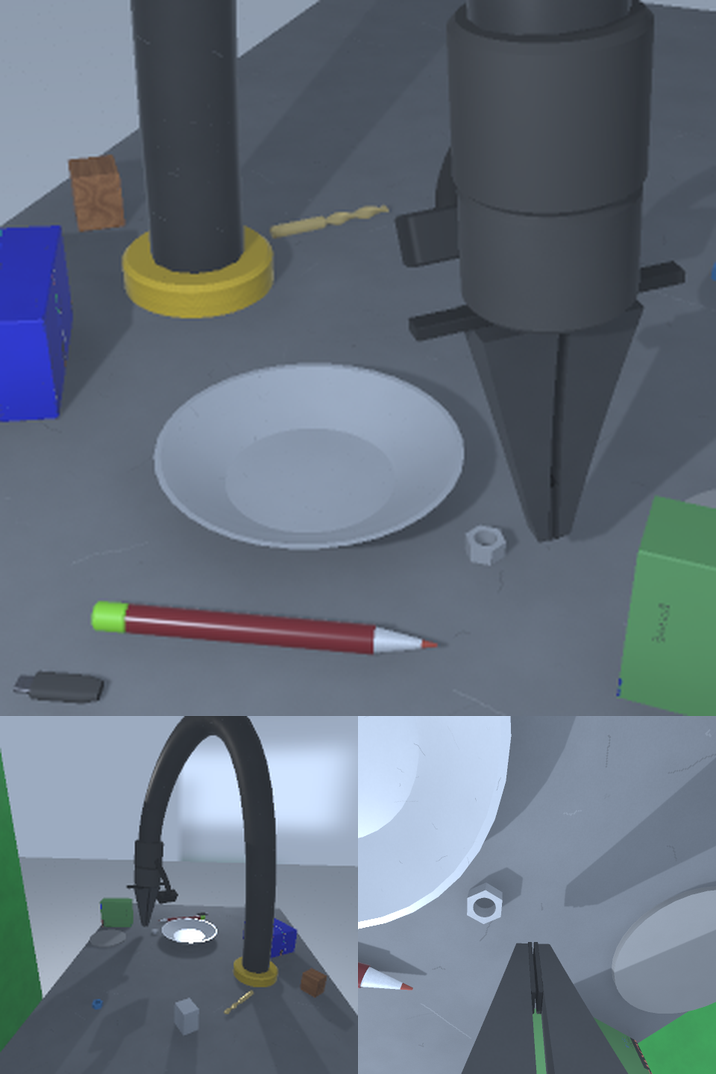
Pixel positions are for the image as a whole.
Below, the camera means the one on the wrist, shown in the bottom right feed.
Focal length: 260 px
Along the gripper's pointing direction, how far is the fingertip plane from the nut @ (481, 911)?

1.4 centimetres.

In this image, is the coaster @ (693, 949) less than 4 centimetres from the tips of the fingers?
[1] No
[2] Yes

[1]

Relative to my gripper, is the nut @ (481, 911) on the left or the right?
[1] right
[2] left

[2]

